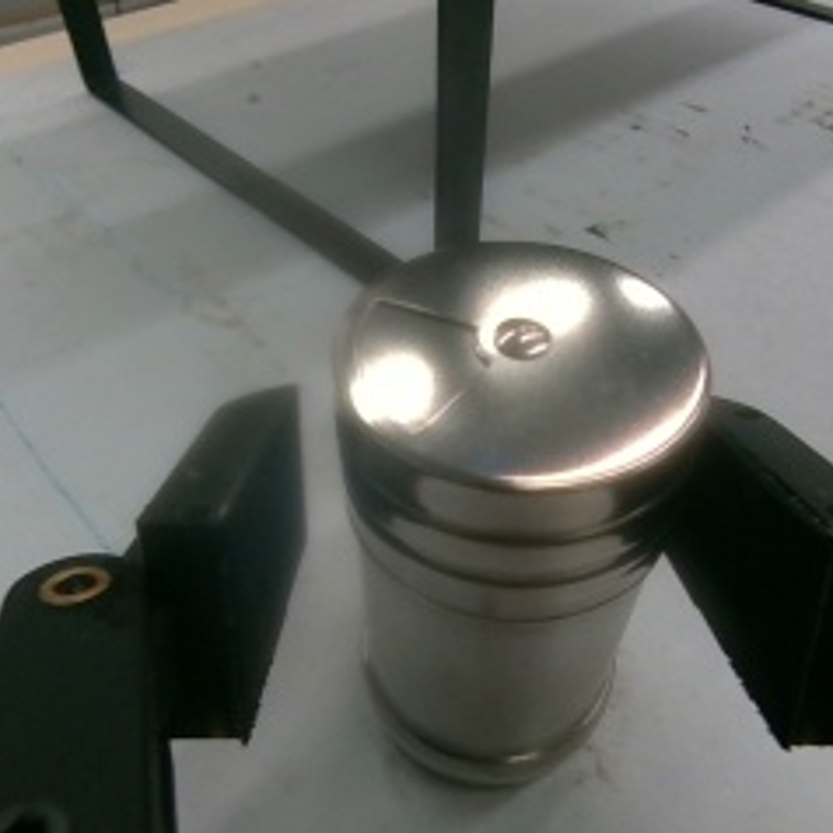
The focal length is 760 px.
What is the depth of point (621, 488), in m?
0.06
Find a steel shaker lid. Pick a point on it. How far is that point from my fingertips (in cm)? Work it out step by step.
Where the fingertips would meet: pixel (474, 471), depth ≈ 11.4 cm
Steel shaker lid: pixel (526, 358), depth ≈ 7.1 cm
Ahead = object depth - fingertip depth = 7.1 - 11.4 = -4.3 cm
Right of the fingertips ≈ 0.1 cm
Down from the fingertips ≈ -1.3 cm
Straight-line distance = √(ahead² + right² + down²) = √((-4.3)² + 0.1² + (-1.3)²) = 4.5 cm
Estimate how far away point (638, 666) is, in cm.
14.1
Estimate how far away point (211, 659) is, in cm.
7.1
